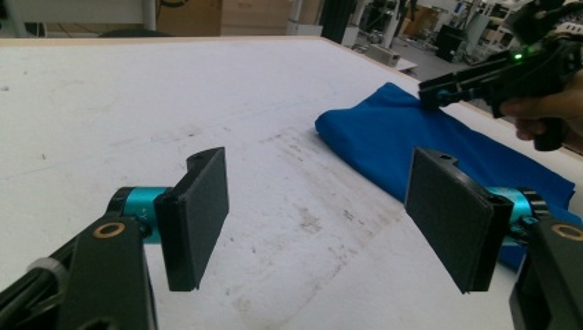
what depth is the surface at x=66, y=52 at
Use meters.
Approximately 0.310 m.
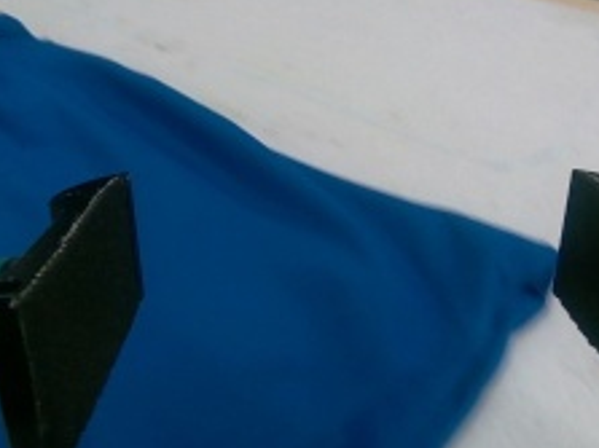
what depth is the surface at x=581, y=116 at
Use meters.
Approximately 0.296 m.
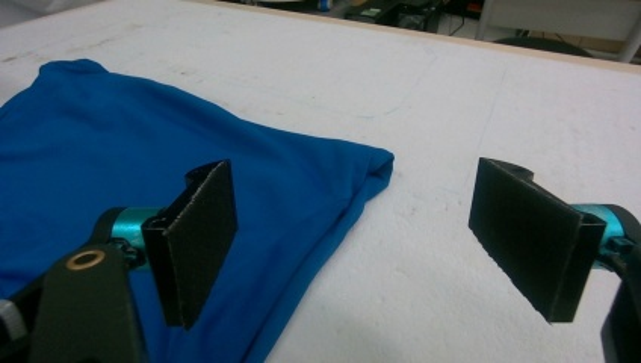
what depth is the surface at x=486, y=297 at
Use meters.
Approximately 0.156 m.
